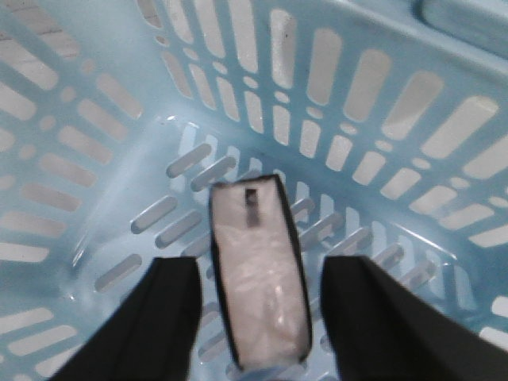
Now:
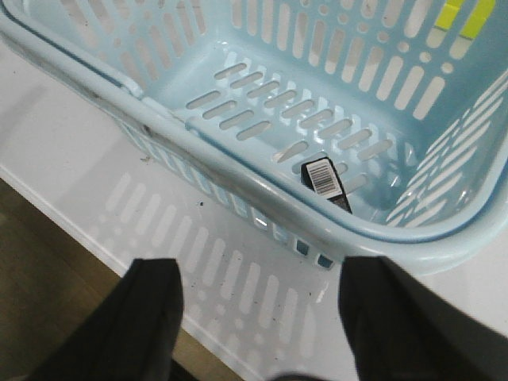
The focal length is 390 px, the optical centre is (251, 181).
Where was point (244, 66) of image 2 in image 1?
[208, 149]
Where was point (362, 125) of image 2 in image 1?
[388, 238]
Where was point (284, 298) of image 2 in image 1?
out of view
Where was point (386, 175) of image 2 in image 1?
hidden
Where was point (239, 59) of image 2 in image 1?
[199, 138]
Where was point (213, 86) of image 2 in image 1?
[165, 191]
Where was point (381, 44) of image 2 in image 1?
[418, 168]
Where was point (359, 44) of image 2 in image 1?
[380, 158]
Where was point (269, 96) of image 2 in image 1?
hidden
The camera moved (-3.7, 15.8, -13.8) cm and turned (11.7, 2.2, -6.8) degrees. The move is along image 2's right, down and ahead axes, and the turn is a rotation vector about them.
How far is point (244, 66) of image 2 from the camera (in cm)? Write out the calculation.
Same point in image 1: (208, 149)
Lens distortion: small
With the camera's turn undone = (208, 149) rotated by (-11.7, -2.2, 6.8) degrees = (192, 223)
Parallax in y = 223 - 66 = 157 px
Pixels from centre = 223 - 181 = 42 px
Depth = (focal length * move down - pixels from centre * move ahead) / parallax = (390 * 15.8 - 42 * (-13.8)) / 157 = (6162 - (-579.6)) / 157 = 6741.6 / 157 = 42.9 cm
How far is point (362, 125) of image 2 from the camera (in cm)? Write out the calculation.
Same point in image 1: (388, 238)
Lens distortion: small
With the camera's turn undone = (388, 238) rotated by (-11.7, -2.2, 6.8) degrees = (366, 338)
Parallax in y = 338 - 125 = 213 px
Pixels from centre = 338 - 181 = 157 px
Depth = (focal length * move down - pixels from centre * move ahead) / parallax = (390 * 15.8 - 157 * (-13.8)) / 213 = (6162 - (-2166.6)) / 213 = 8328.6 / 213 = 39.1 cm
